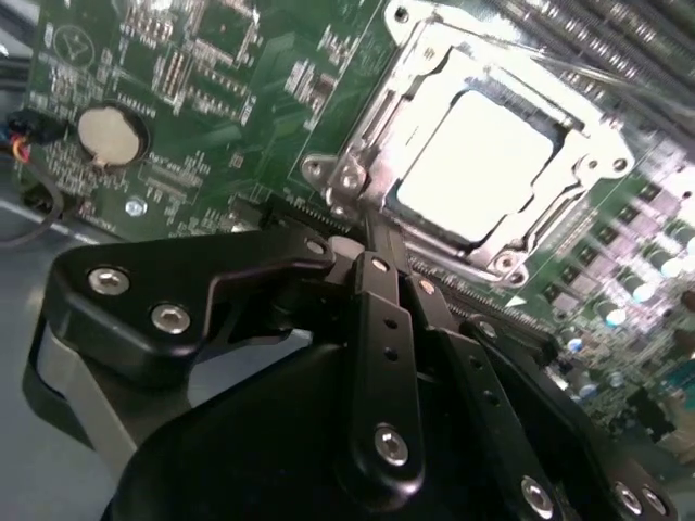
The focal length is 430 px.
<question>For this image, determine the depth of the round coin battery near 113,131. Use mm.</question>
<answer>The round coin battery near 113,131 sits about 144 millimeters away.</answer>
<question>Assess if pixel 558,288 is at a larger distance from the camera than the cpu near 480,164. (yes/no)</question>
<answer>yes</answer>
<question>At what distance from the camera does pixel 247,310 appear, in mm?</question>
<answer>Around 103 millimeters.</answer>
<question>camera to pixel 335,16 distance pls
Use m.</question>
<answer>Close to 0.132 meters.</answer>
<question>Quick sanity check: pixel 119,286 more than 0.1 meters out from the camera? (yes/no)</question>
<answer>no</answer>
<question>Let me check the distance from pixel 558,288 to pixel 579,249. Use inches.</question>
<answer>Close to 0.7 inches.</answer>
